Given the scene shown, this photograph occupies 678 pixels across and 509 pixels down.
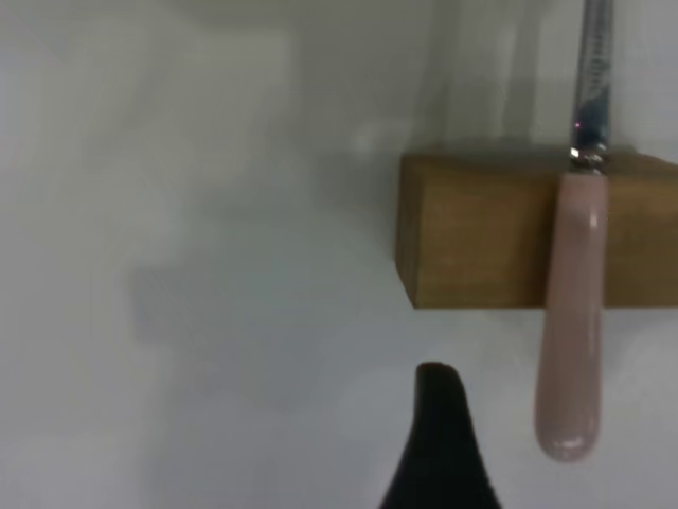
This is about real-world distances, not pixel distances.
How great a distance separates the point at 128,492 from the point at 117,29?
0.125 meters

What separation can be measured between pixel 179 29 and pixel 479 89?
2.85 inches

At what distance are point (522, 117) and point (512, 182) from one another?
0.039 m

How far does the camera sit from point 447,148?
16.4 centimetres

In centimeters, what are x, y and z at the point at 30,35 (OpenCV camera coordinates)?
(-7.2, -5.2, 14.9)

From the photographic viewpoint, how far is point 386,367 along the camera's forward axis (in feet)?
0.594

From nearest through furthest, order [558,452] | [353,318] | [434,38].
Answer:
[558,452], [434,38], [353,318]

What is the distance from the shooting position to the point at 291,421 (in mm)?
184

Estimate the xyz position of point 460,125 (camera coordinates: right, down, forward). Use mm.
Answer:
(28, -34, 162)

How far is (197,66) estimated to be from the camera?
0.153m

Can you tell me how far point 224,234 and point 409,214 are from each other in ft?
0.162

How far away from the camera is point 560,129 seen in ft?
0.539

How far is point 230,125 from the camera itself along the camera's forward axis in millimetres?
158

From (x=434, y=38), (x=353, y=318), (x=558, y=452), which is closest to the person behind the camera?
(x=558, y=452)

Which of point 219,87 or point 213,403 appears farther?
point 213,403

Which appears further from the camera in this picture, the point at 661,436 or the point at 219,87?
the point at 661,436

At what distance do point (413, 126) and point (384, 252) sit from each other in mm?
33

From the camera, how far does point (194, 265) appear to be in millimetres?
168

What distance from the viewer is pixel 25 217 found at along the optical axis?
0.161 m

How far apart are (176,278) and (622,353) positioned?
0.125 metres

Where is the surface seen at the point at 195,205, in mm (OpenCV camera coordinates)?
(-38, -14, 163)

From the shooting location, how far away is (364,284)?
173 mm
